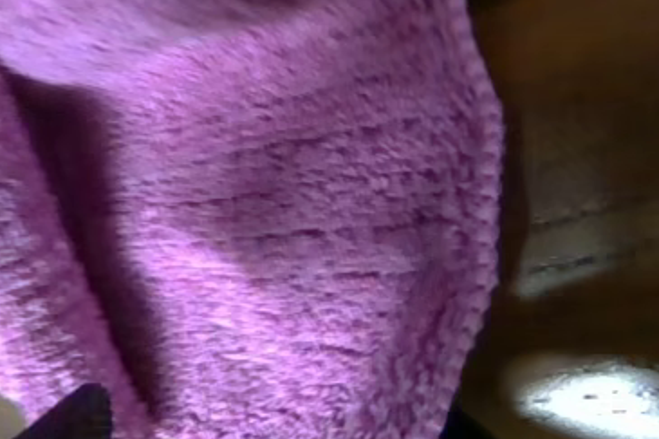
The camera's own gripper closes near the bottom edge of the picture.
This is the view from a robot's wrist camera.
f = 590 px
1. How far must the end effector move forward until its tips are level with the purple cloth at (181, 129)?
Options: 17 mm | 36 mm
36 mm
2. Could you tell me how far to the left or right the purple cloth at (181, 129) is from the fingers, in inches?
0.5 in left.
